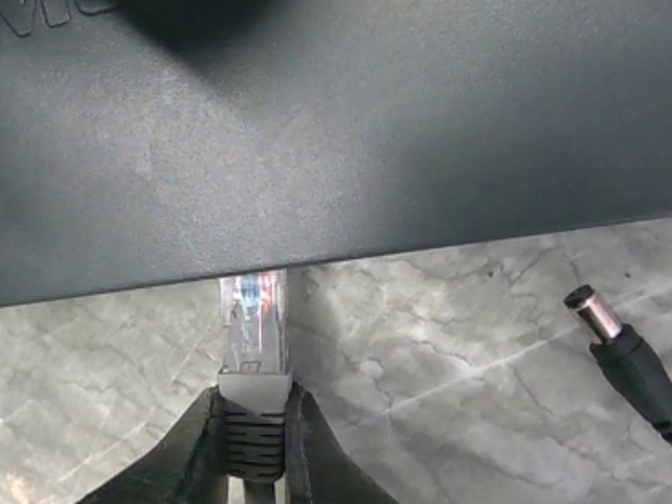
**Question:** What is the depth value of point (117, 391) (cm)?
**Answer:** about 15.8 centimetres

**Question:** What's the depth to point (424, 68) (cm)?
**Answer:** about 10.4 centimetres

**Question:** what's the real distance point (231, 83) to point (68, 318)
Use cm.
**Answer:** about 7.7 centimetres

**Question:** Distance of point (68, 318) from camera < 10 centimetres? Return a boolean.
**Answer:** false

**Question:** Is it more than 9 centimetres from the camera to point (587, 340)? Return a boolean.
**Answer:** true

